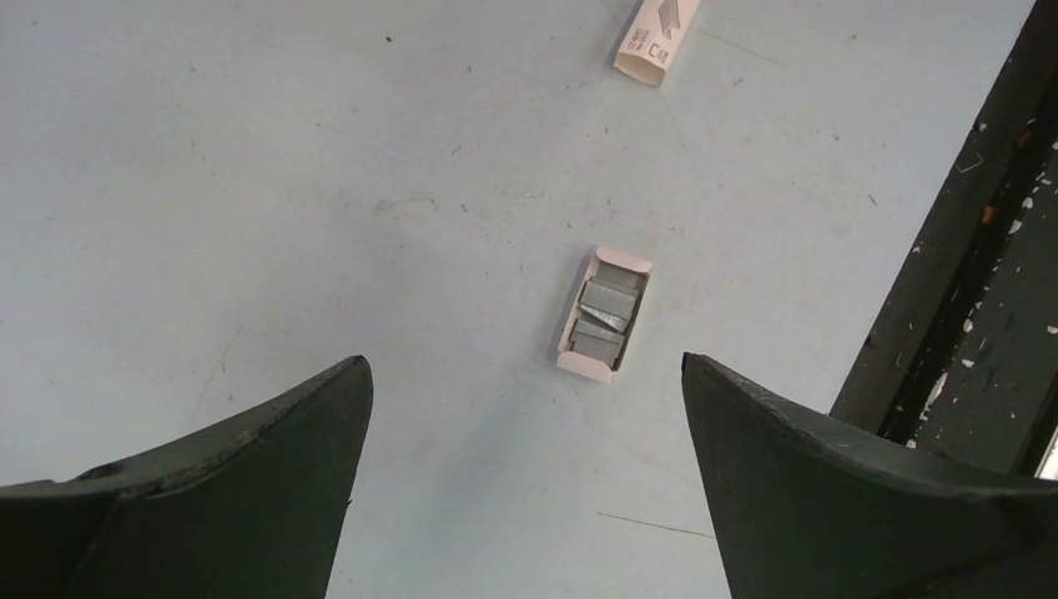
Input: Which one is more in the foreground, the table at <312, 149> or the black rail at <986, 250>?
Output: the black rail
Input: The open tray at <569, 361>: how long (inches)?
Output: 2.6 in
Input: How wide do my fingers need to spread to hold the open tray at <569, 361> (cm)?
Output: 3.4 cm
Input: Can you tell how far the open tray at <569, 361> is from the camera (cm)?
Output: 27.3 cm
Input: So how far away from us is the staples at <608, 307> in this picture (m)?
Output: 0.278 m
